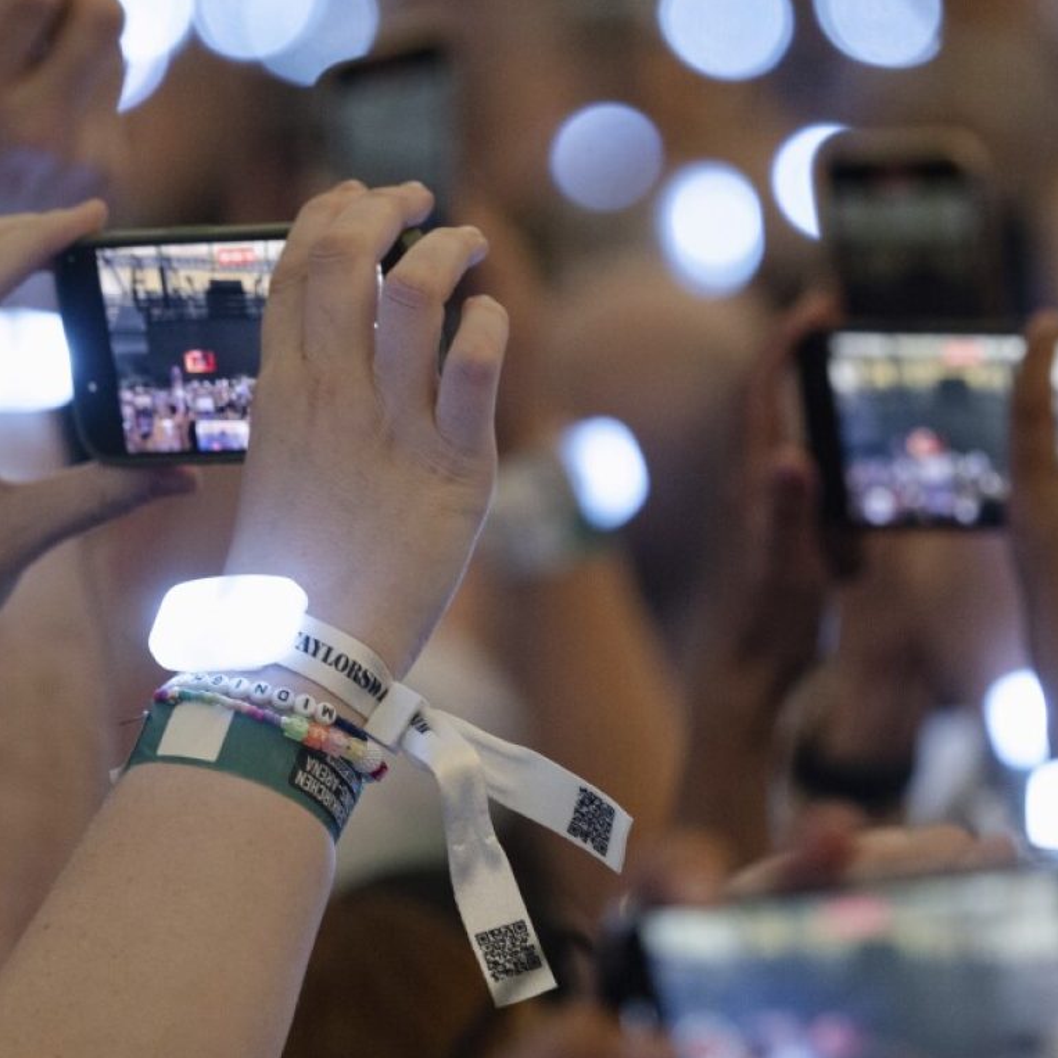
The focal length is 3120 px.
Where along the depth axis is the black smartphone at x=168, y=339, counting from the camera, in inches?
39.9 in
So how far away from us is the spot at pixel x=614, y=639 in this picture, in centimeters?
150.0 cm
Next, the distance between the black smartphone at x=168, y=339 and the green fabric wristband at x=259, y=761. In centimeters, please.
21.6 cm
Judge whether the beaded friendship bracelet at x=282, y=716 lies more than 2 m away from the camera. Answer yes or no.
No
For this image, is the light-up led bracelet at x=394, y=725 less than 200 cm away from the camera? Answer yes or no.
Yes
